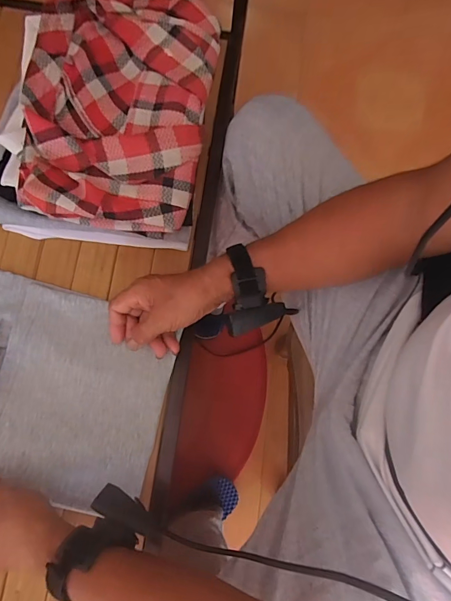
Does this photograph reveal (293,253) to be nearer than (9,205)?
Yes

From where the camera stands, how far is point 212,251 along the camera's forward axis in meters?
0.681

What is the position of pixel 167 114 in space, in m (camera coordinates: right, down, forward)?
(-0.070, -0.217, 0.467)

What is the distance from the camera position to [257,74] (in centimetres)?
118.8

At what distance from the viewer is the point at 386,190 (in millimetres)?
379

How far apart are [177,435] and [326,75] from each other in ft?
3.788

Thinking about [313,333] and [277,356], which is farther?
[277,356]

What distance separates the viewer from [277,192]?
0.496 metres

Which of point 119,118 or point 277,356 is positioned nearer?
point 119,118

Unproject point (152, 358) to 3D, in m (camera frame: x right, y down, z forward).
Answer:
(-0.091, 0.075, 0.458)

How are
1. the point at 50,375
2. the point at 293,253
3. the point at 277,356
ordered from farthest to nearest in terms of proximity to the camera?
the point at 277,356, the point at 50,375, the point at 293,253

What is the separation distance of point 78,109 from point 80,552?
0.477m

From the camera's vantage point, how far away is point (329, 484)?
1.348 feet

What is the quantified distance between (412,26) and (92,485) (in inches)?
64.27

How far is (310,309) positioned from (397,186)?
185 millimetres

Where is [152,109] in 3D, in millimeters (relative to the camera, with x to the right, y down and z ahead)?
(-91, -228, 479)

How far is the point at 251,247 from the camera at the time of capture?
1.372ft

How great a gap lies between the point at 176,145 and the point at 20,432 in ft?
1.273

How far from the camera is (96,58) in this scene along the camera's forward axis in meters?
0.490

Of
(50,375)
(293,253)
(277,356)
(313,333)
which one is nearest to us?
(293,253)

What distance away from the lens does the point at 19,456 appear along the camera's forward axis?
1.357 feet

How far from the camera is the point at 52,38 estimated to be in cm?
47.8

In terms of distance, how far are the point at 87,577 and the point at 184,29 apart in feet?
2.022
